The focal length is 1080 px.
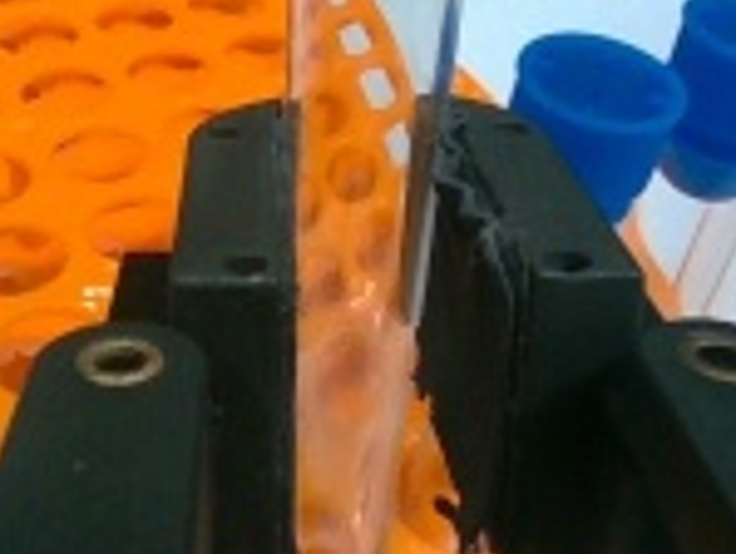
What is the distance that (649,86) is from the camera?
0.101 m

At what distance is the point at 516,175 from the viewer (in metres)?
0.088

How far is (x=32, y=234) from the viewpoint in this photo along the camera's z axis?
18.3cm

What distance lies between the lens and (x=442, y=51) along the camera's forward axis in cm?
7.4

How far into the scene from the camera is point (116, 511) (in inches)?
2.34

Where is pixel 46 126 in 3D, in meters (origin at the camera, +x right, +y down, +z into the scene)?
(-0.063, -0.029, 0.204)

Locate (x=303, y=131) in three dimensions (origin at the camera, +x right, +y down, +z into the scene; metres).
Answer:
(-0.005, -0.011, 0.077)

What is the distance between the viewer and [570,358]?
0.254 ft

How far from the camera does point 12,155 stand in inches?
7.75

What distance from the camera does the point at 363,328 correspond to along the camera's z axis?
0.084 m

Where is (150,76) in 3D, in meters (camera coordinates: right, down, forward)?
(-0.047, -0.043, 0.224)

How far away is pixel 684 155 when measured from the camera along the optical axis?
0.403 feet
